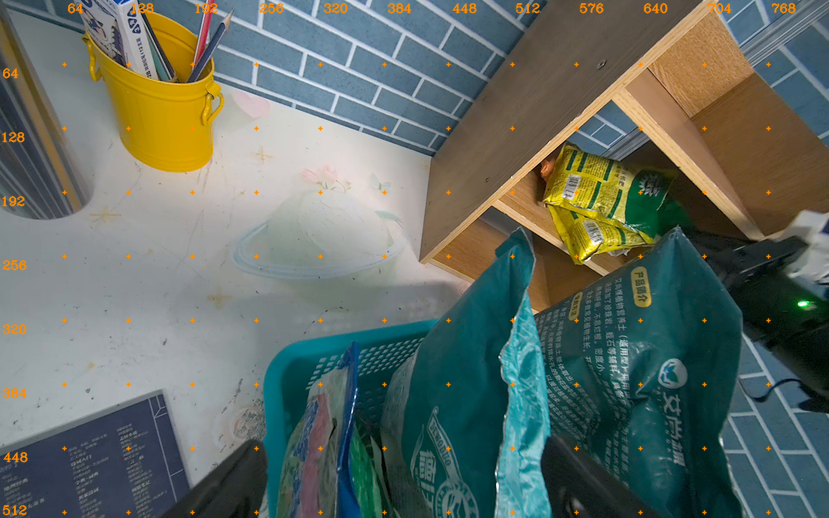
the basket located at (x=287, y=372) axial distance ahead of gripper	13 centimetres
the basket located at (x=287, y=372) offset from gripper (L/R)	left: 11 centimetres
